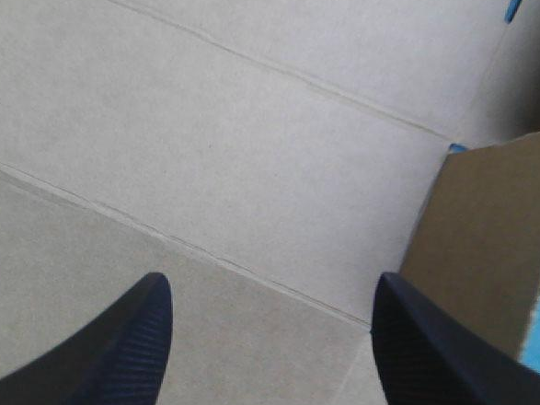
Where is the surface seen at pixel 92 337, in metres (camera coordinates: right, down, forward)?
(-0.033, 0.025, 0.087)

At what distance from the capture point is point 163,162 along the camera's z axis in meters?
0.235

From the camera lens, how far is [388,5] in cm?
21.9

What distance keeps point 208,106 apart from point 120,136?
4.9 cm

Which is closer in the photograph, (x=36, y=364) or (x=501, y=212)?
(x=36, y=364)

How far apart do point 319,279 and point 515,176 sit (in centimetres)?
10.6

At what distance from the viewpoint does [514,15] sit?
215mm

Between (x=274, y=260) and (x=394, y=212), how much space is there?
0.066m

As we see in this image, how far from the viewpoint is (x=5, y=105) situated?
0.240 meters

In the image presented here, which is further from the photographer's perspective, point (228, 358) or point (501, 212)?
point (228, 358)

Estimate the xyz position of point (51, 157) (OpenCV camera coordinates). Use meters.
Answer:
(-0.115, -0.024, 0.239)

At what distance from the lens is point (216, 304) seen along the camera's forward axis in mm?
242

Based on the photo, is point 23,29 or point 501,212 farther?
point 23,29

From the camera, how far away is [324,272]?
0.237m

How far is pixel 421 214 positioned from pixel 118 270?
15.9 centimetres

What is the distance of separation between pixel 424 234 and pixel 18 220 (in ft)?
0.684

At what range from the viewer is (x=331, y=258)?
0.236 m

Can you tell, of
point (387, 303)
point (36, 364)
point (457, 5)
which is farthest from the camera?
point (457, 5)

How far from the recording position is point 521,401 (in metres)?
0.067

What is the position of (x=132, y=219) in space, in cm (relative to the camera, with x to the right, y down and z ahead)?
(-7.1, 0.9, 23.7)

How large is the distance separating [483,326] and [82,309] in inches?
7.57

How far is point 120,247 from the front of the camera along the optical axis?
0.783 feet

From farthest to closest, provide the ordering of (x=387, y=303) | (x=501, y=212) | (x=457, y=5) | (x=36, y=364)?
(x=457, y=5) → (x=501, y=212) → (x=387, y=303) → (x=36, y=364)
